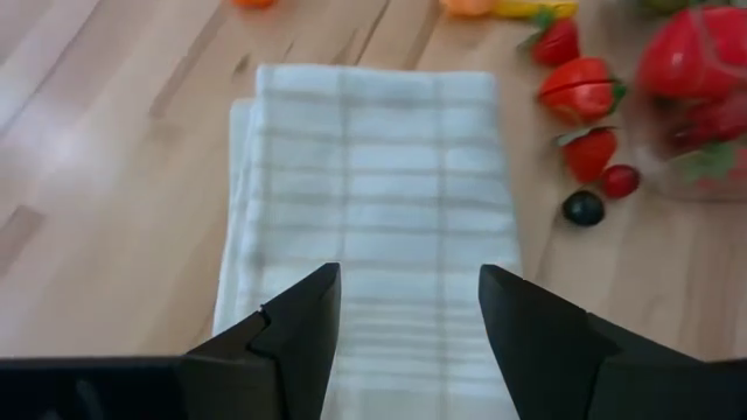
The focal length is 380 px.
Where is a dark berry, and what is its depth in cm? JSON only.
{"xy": [581, 204], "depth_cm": 24.2}
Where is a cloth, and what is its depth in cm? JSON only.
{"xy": [369, 173], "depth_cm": 24.1}
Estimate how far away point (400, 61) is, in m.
0.297
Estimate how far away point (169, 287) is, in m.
0.251
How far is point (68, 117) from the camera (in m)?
0.287
